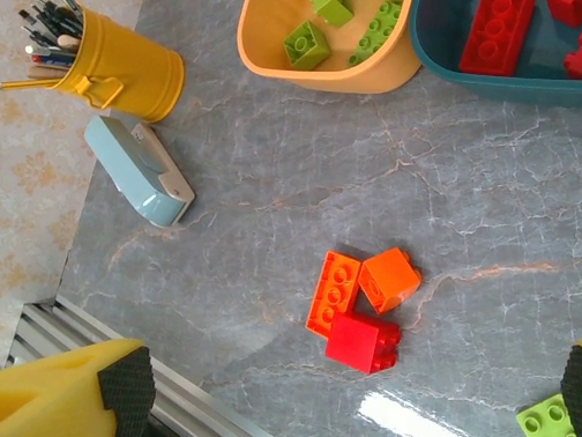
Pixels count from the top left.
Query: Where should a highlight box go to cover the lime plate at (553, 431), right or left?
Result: Right
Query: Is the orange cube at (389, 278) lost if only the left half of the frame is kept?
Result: Yes
